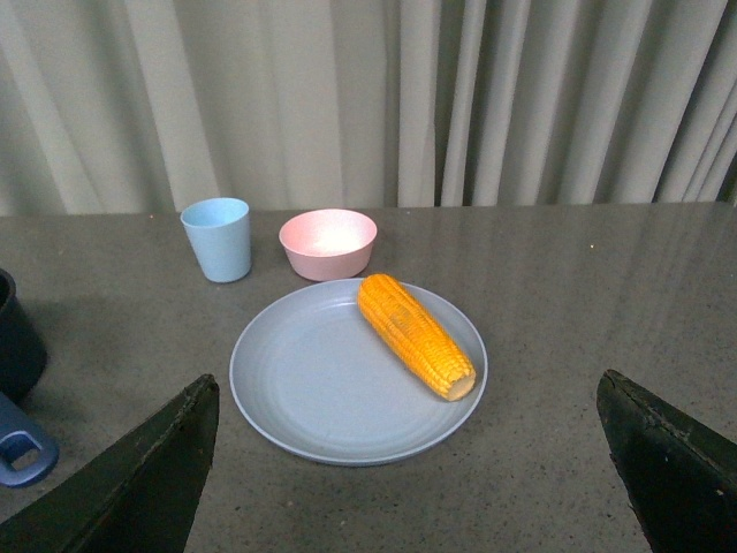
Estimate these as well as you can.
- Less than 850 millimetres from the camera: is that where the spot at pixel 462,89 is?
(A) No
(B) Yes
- B
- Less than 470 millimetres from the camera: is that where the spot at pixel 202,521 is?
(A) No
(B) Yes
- B
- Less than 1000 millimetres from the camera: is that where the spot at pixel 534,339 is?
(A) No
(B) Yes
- B
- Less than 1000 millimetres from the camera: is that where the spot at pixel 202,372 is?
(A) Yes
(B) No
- A
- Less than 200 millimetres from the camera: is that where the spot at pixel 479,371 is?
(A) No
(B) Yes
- A
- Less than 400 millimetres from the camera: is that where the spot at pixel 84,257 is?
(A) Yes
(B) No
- B
